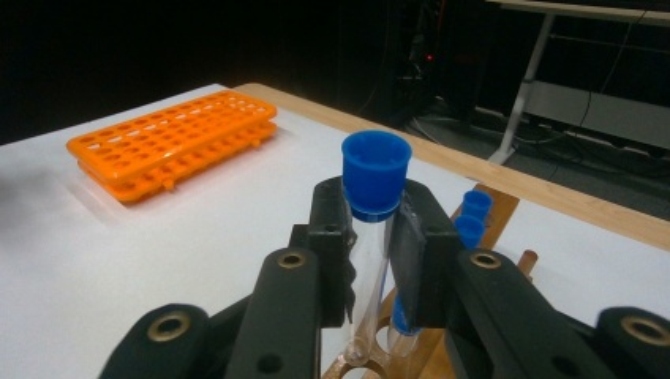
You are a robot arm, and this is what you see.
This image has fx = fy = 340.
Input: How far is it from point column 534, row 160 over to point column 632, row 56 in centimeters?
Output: Best guess: 55cm.
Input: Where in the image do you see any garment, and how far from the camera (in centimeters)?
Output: This photo doesn't show any garment.
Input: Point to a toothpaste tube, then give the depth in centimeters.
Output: I don't see a toothpaste tube.
